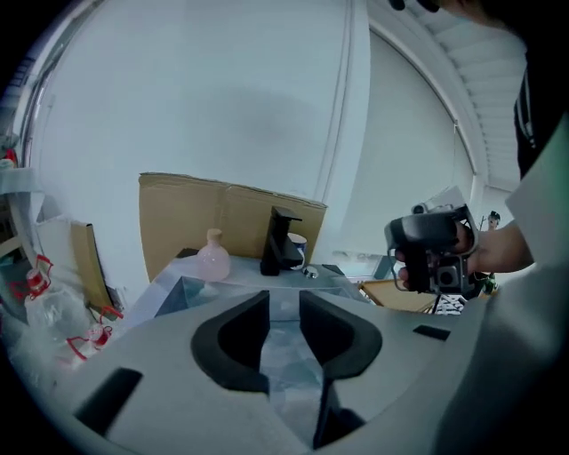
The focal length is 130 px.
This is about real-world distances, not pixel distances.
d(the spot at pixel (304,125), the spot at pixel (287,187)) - 21.8 cm
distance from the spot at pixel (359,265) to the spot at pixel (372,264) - 17.1 cm
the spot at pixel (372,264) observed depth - 114.5 cm
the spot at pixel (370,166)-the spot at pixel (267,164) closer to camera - the spot at pixel (267,164)
